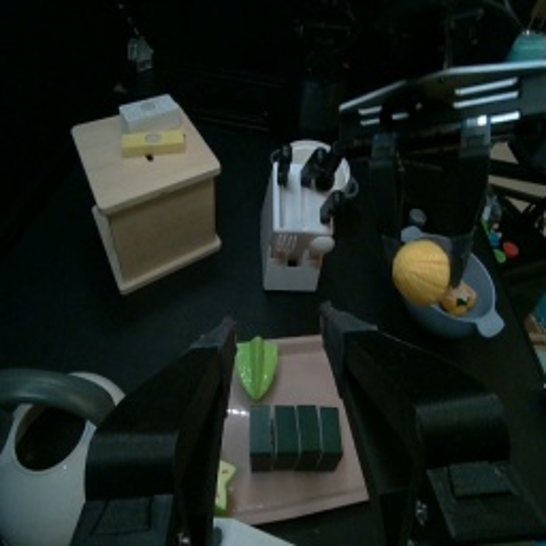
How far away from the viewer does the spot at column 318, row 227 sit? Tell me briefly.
Roughly 39.1cm from the viewpoint.

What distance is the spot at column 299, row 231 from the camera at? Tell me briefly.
Depth: 38.7cm.

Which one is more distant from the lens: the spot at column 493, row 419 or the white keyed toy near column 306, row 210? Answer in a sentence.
That would be the white keyed toy near column 306, row 210.

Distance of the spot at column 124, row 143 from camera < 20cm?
Nope.

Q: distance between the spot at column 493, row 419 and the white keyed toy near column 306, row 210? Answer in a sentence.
They're about 33.8cm apart.

